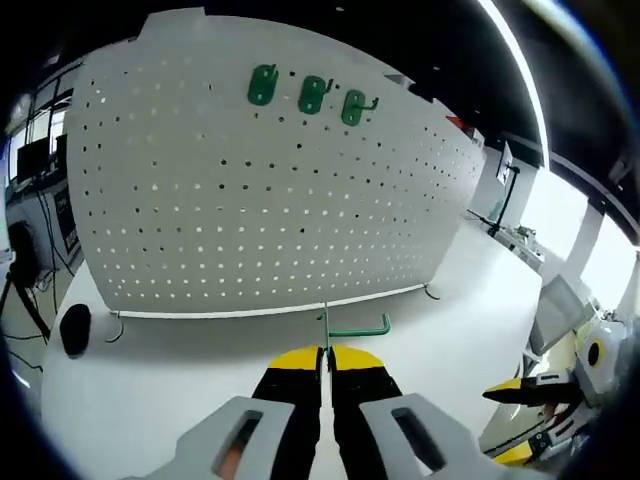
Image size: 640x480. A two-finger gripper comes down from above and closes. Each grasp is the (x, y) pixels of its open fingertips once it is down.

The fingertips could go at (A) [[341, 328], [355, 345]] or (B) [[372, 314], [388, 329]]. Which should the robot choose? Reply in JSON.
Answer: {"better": "A", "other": "off_balance"}

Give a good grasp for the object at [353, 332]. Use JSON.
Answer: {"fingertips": [[341, 325], [365, 348]]}

